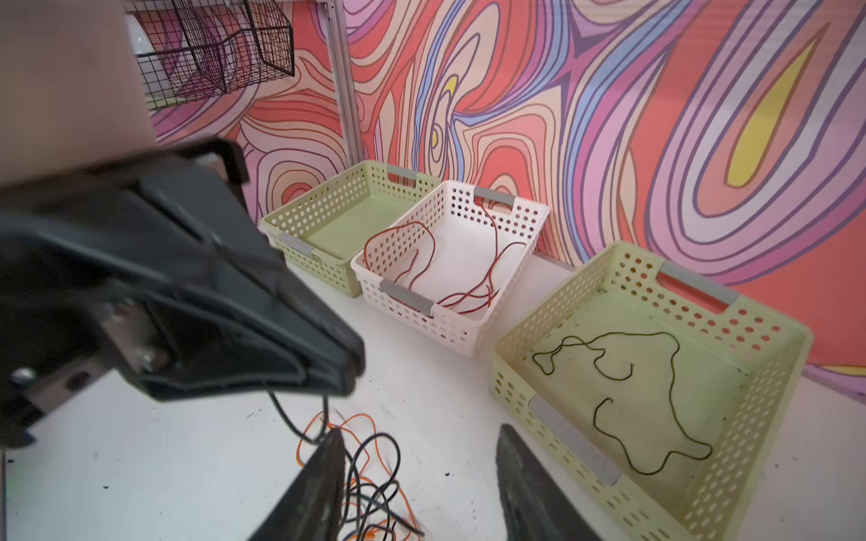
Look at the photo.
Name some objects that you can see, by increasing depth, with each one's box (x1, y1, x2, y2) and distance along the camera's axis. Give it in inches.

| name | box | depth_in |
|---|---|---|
| light green plastic basket | [492, 242, 812, 541] | 14.4 |
| white plastic basket | [351, 181, 549, 358] | 22.7 |
| light green plastic basket | [259, 160, 441, 297] | 25.2 |

